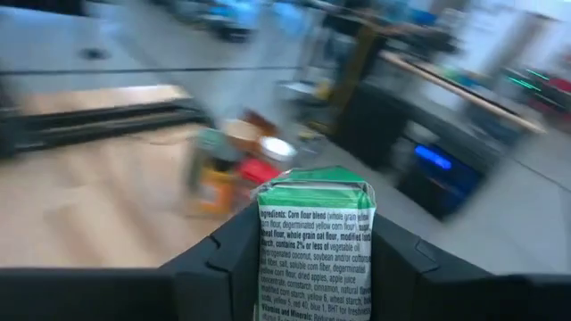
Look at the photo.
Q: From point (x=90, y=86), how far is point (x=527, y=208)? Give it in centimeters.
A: 400.4 centimeters
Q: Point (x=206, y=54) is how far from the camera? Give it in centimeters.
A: 350.3 centimeters
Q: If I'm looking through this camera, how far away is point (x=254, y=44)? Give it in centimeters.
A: 443.6 centimeters
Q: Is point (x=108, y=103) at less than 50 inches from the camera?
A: Yes
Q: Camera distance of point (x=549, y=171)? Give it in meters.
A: 3.689 meters
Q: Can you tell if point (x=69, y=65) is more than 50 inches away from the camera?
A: Yes
